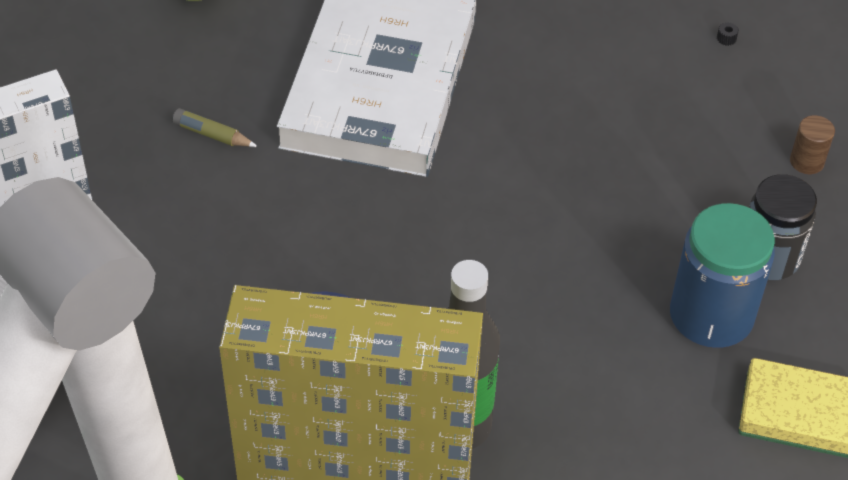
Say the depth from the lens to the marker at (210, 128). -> The camera is separated from the marker at (210, 128) by 176 cm.
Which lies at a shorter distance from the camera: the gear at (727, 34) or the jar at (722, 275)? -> Between the gear at (727, 34) and the jar at (722, 275), the lens is nearest to the jar.
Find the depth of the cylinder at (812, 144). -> The cylinder at (812, 144) appears at a camera distance of 173 cm.
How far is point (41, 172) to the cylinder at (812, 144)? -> From point (41, 172) to the cylinder at (812, 144) it is 77 cm.
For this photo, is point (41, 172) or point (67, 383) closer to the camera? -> The nearer to the camera, of point (41, 172) and point (67, 383), is point (67, 383).
